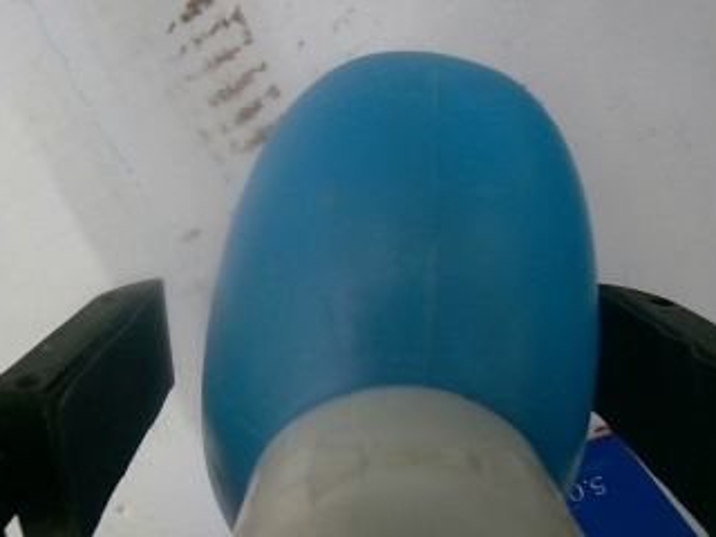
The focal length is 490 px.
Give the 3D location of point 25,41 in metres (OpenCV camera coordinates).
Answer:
(-0.141, -0.096, 0.195)

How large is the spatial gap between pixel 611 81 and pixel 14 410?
0.23m

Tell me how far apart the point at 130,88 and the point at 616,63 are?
201mm

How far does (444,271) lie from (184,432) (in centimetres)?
23.1

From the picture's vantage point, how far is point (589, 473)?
0.24m

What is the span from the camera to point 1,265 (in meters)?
0.23

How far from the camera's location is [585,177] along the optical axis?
0.701ft

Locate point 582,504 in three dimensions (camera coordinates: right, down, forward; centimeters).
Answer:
(10.1, 10.6, 22.5)

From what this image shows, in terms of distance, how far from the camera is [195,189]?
0.21 m

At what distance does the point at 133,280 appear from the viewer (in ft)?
0.75

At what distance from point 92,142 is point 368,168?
0.19 m

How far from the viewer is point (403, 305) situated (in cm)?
6.7

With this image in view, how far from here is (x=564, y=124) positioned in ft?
0.68

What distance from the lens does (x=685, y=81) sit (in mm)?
204

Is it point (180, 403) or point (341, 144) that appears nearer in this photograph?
point (341, 144)

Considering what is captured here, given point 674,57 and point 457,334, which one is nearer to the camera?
point 457,334

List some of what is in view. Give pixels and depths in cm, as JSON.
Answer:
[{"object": "bottle", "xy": [410, 249], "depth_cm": 6.9}]

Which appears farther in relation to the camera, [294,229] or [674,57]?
[674,57]
